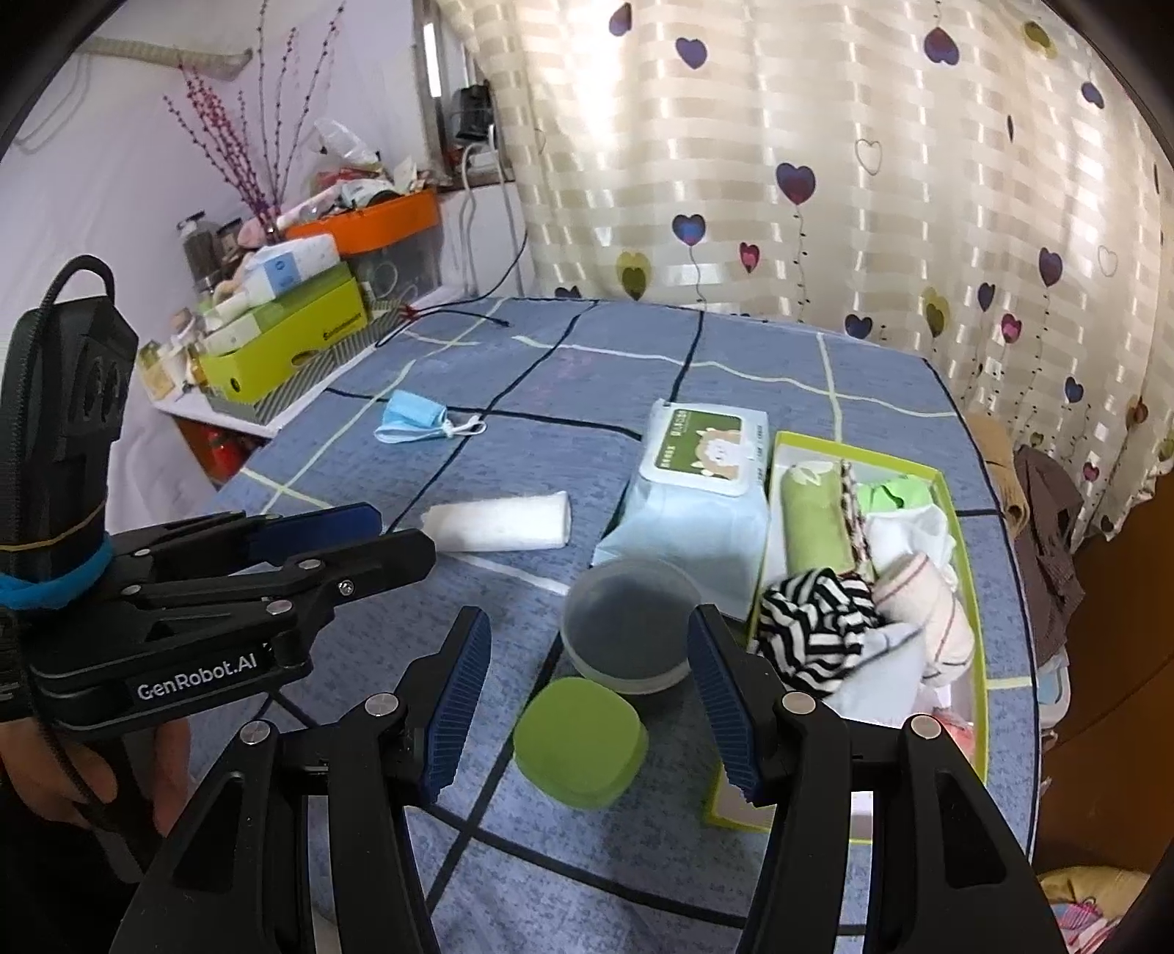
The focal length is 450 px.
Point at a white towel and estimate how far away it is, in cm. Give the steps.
Pixel: (503, 525)
Edge pixels: (494, 499), (499, 551)
Apparent span = √((499 - 494)² + (551 - 499)²) = 52 px
Physical span ≈ 3.7 cm
Distance from the camera = focal length · physical span / apparent span = 450 · 3.7 / 52 = 32.0 cm
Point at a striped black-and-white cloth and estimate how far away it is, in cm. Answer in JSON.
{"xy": [817, 617], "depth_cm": 19.1}
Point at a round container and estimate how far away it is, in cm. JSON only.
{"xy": [625, 614], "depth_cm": 21.0}
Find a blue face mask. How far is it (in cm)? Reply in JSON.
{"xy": [409, 415], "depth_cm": 40.0}
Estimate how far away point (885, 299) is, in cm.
51.3
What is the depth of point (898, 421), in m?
0.383
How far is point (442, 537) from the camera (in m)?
0.301
